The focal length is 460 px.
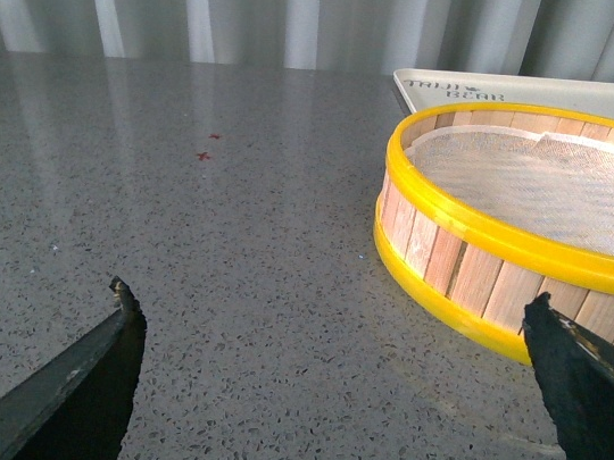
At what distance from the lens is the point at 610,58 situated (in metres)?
0.69

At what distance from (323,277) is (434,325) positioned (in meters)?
0.07

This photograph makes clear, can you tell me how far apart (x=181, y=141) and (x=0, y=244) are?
0.20m

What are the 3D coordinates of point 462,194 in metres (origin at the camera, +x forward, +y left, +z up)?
(0.316, -0.107, 0.024)

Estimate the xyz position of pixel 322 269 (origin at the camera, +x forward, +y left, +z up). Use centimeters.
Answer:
(28.3, -0.9, -2.5)

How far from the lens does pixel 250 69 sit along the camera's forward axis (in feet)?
2.25

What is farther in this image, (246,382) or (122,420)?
(246,382)

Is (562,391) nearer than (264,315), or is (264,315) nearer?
(562,391)

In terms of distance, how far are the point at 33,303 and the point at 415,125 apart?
0.27 metres

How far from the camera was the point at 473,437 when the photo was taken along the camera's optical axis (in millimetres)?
194

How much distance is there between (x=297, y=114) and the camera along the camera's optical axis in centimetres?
52.4

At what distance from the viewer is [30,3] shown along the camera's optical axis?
2.168ft

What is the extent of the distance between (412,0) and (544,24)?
8.54 inches

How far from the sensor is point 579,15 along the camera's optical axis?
658mm

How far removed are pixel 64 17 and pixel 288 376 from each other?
2.388 feet

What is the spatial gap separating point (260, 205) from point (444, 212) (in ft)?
0.51

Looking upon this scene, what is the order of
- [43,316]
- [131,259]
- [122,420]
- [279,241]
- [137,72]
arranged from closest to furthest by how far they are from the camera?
[122,420]
[43,316]
[131,259]
[279,241]
[137,72]

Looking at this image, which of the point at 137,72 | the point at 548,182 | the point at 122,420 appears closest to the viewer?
the point at 122,420

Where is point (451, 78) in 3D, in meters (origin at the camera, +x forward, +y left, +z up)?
(0.692, -0.220, 0.230)

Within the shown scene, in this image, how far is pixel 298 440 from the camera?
186 millimetres

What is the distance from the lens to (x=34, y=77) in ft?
1.95

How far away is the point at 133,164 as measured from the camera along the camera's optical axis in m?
0.39
